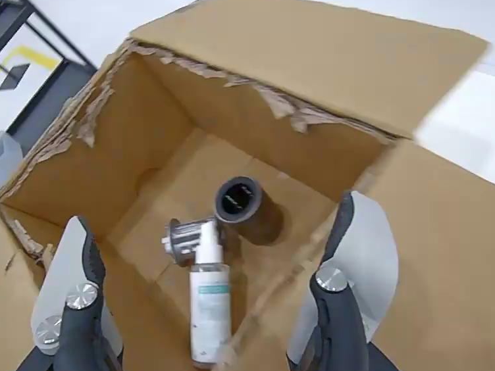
> How wide is the black cylindrical container from the gripper's point of view?
1.8 inches.
> Tell me how far into the scene the brown cardboard box sits, measured from the camera.
12.3 inches.
> Can you estimate how long the black cylindrical container is?
3.1 inches.
> what depth is the black cylindrical container at
11.6 inches.
> I want to know how far the teal label is from the camera.
11.9 inches.
